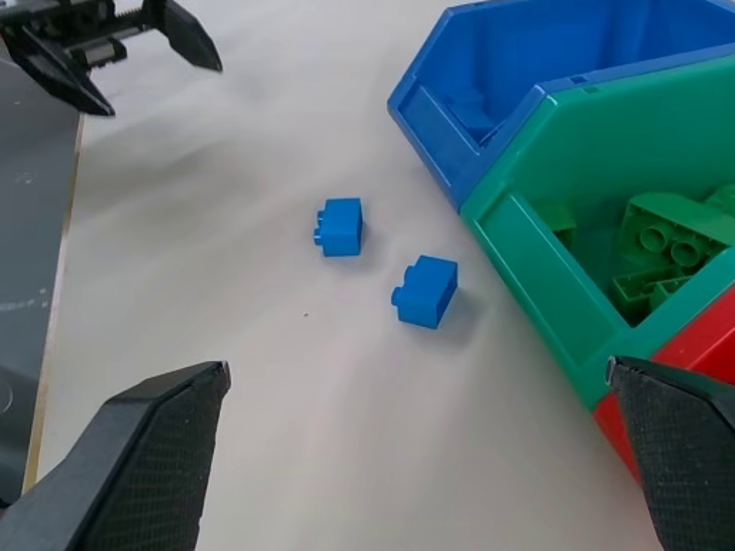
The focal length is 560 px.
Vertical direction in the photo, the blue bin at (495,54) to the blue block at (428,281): down.
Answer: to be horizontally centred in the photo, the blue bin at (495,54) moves left.
